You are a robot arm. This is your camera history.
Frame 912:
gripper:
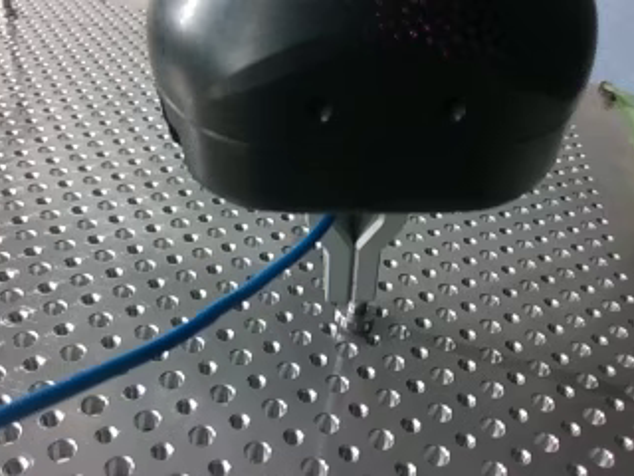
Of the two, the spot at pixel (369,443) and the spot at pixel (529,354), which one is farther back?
spot at pixel (529,354)

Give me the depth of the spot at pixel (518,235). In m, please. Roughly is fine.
0.35

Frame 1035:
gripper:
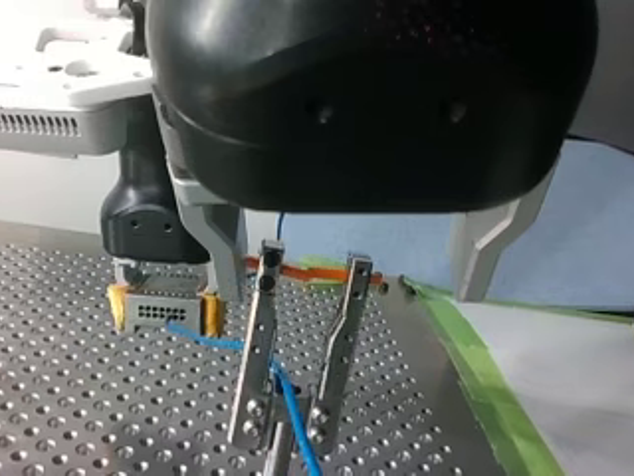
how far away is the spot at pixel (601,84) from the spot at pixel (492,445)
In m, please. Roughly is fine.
0.91

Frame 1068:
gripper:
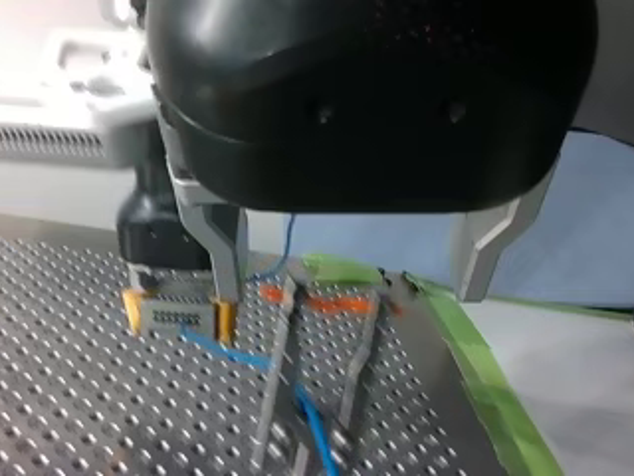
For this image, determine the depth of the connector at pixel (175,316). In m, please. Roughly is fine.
0.35

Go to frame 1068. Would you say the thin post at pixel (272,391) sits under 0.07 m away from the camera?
nope

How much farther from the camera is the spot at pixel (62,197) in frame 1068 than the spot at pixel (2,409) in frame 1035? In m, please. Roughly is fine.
0.42

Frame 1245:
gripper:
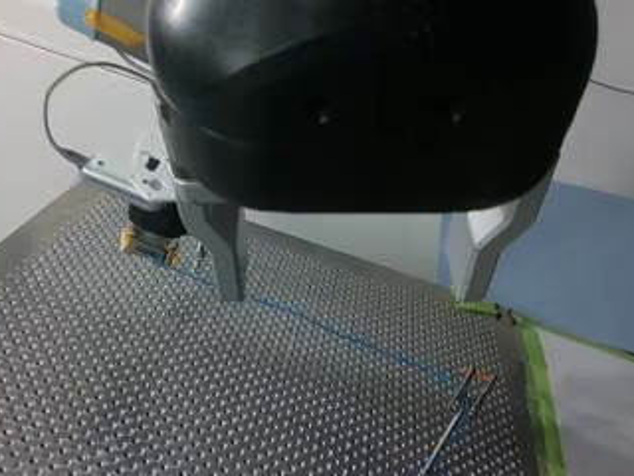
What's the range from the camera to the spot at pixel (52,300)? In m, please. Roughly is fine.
0.78

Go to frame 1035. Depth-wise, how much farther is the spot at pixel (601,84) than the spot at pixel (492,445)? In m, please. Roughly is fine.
0.71

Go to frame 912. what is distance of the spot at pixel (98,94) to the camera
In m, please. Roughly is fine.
0.43

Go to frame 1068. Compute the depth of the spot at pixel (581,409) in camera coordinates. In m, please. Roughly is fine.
0.48

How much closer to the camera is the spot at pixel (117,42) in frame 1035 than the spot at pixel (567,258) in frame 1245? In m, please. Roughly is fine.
1.06

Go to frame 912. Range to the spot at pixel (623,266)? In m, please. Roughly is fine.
0.33

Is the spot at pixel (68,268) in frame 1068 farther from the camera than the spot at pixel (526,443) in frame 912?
yep

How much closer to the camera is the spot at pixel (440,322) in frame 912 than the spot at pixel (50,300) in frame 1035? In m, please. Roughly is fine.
0.19

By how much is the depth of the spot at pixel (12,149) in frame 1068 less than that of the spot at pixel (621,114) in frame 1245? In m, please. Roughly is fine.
1.28

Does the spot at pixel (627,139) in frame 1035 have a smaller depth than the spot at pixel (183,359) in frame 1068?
nope

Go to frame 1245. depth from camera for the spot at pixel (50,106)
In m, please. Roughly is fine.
1.56

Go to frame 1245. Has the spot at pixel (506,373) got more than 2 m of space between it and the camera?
nope

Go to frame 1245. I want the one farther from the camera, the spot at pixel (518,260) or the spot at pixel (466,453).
spot at pixel (518,260)

